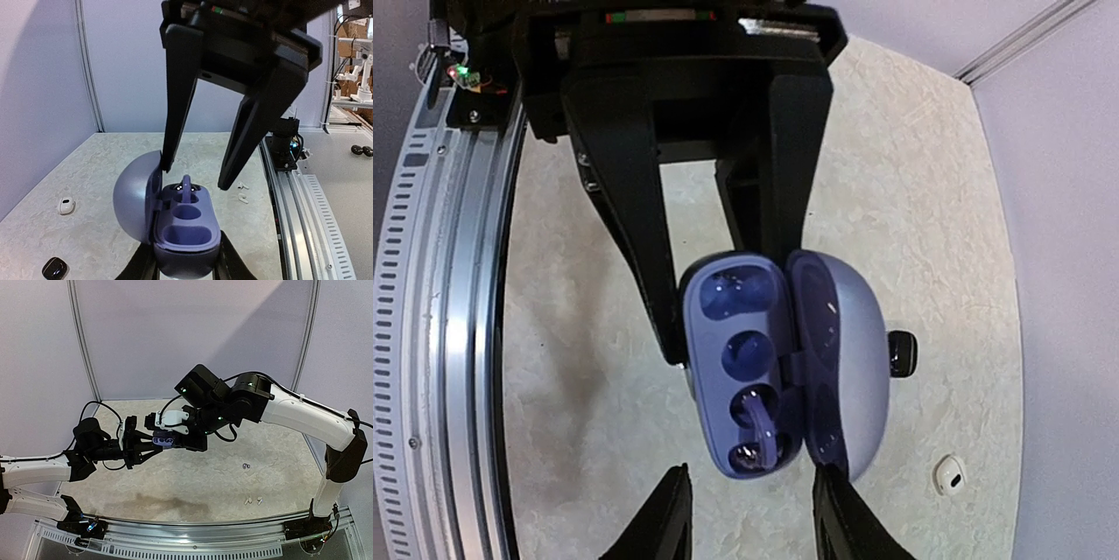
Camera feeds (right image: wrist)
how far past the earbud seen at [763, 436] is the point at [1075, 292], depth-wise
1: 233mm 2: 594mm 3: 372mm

3

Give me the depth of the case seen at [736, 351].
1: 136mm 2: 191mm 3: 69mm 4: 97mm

4

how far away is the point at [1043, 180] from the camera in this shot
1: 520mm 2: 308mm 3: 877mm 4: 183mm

1

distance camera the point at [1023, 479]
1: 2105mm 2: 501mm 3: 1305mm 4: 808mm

2

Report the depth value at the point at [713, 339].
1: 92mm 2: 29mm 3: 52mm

1

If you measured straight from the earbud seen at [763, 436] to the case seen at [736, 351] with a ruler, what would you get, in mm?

22mm.

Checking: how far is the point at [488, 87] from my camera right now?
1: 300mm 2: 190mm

1

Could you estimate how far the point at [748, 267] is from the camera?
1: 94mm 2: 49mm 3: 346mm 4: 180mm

1

